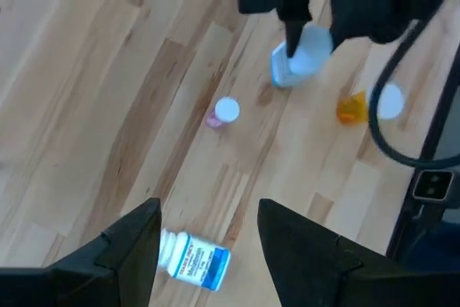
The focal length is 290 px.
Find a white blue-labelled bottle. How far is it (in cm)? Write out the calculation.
Position in the image: (193, 259)
Opposite edges: (184, 280), (198, 239)
Size in pixels = sqrt((198 - 184)^2 + (280 - 239)^2) = 43 px
Actual size ≈ 4.8 cm
Distance = focal length * actual size / size in pixels = 290 * 4.8 / 43 = 32.4 cm
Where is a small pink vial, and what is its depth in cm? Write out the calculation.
Position in the image: (225, 112)
Opposite edges: (214, 108), (234, 120)
Size in pixels = sqrt((234 - 214)^2 + (120 - 108)^2) = 23 px
Actual size ≈ 2.5 cm
Distance = focal length * actual size / size in pixels = 290 * 2.5 / 23 = 31.5 cm
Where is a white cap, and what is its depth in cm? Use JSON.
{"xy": [391, 101], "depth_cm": 34.2}
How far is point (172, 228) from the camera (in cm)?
35.8
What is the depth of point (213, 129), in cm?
37.4
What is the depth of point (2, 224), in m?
0.327
